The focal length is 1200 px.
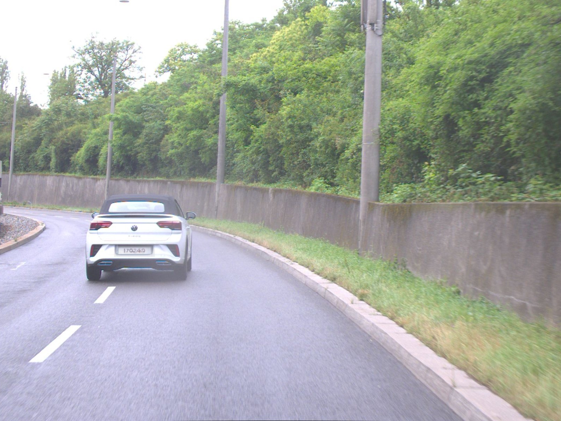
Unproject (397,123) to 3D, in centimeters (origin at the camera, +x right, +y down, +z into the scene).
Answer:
(239, -177, 2458)

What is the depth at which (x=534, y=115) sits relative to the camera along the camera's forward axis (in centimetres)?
1544

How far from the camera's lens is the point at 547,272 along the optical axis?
12.1m

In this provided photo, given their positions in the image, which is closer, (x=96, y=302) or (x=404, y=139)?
(x=96, y=302)

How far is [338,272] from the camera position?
781 inches

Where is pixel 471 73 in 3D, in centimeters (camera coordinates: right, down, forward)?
(281, -200, 1767)

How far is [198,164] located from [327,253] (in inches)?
1965

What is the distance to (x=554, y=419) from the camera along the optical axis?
725 centimetres

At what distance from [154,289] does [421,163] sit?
819cm

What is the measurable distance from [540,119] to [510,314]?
12.5 feet

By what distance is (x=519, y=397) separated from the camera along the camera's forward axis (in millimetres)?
8074

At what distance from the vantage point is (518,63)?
17282 millimetres

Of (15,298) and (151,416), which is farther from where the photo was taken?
(15,298)

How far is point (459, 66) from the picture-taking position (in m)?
19.7

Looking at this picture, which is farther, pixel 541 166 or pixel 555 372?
pixel 541 166

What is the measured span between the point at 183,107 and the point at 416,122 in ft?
160

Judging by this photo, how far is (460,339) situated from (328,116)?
105 ft

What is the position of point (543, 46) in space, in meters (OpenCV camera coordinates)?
(3.76, -2.33, 17.20)

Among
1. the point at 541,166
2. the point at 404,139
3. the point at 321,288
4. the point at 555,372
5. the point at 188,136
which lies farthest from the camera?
the point at 188,136

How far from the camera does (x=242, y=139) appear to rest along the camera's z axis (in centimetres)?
6330

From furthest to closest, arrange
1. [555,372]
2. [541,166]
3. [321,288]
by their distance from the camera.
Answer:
[321,288] → [541,166] → [555,372]

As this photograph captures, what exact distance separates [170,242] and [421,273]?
4350 millimetres

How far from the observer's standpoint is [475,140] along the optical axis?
64.2 feet
